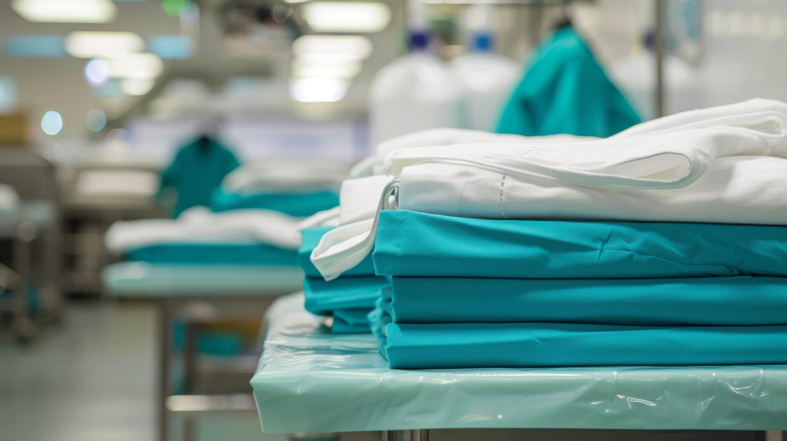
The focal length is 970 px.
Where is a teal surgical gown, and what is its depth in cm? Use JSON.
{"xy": [566, 93], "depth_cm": 270.9}
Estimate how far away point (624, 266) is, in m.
1.802
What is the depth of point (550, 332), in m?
1.797
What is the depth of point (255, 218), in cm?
327.1
